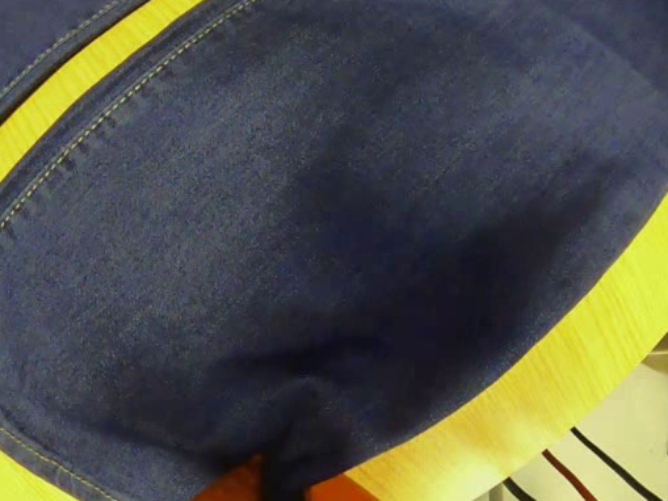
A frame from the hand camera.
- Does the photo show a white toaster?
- no
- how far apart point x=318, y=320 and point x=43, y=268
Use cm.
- 9.6 centimeters
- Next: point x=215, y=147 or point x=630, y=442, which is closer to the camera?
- point x=215, y=147
